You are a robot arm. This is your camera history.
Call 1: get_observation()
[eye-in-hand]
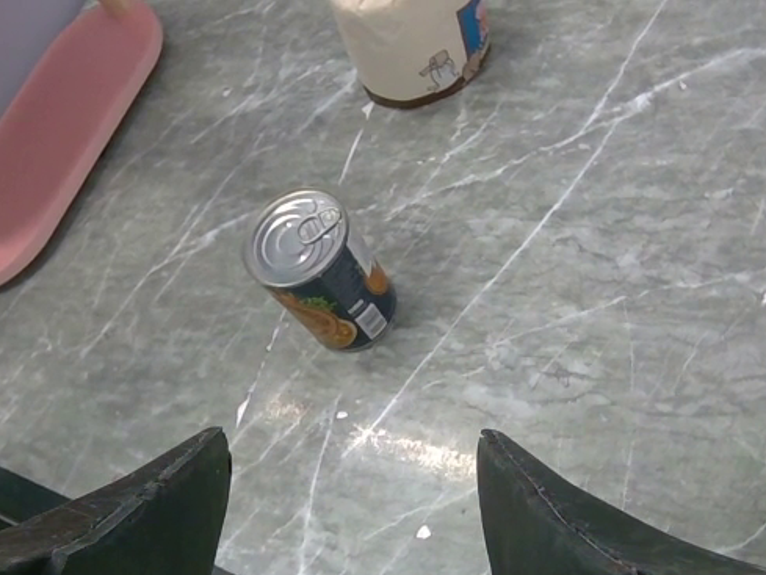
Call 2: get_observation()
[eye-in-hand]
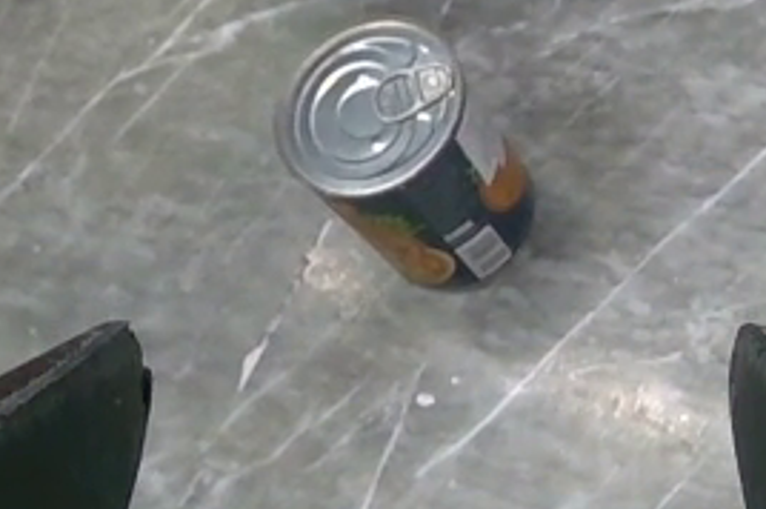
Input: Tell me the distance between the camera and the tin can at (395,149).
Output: Its depth is about 0.405 m.
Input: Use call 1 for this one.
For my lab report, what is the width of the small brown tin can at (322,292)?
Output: Around 0.067 m across.
